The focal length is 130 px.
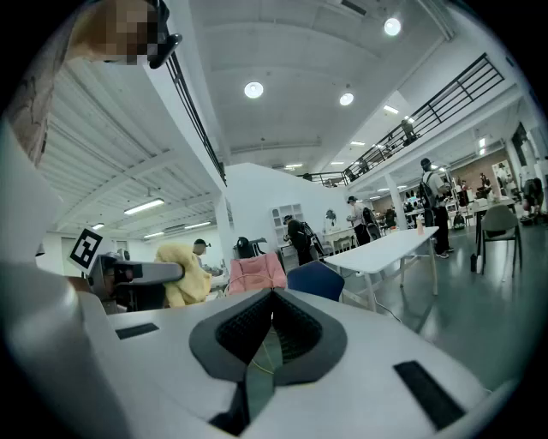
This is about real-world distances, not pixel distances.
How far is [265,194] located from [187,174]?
2184 millimetres

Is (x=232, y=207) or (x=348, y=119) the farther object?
(x=348, y=119)

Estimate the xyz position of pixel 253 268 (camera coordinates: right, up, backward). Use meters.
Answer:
(-0.282, -0.603, -1.627)

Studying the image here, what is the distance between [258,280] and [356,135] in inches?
320.14

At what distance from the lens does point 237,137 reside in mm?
5066

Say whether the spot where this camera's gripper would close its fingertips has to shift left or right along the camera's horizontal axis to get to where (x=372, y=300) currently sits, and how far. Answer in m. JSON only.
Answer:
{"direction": "right", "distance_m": 0.648}

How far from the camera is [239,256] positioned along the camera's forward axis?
6.167ft

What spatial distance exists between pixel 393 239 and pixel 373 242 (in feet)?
0.707

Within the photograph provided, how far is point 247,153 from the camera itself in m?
6.234

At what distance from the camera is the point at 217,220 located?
277.1cm

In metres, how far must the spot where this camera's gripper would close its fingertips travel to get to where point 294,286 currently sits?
0.711

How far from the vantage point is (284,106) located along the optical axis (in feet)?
13.249

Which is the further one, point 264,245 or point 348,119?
point 348,119

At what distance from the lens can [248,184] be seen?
12.391 ft

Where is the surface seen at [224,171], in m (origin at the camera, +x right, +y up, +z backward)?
(-1.591, 1.620, -3.826)

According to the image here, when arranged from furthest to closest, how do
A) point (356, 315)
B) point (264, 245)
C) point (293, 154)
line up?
point (293, 154)
point (264, 245)
point (356, 315)

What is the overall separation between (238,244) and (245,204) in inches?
77.60

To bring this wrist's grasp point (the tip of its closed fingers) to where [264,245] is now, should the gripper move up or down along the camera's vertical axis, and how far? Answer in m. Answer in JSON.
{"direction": "down", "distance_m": 0.405}

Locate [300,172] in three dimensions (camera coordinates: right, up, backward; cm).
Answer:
(175.4, 343.2, -847.9)

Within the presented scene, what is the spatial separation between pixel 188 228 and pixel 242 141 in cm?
456.0

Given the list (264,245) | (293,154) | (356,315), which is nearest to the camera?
(356,315)

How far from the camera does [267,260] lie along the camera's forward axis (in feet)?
5.563

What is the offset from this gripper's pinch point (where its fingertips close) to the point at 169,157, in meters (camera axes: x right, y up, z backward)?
(-1.428, 0.950, -1.271)

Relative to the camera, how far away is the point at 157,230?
414.7cm

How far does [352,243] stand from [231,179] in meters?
4.433

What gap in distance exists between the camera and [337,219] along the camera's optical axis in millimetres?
4181
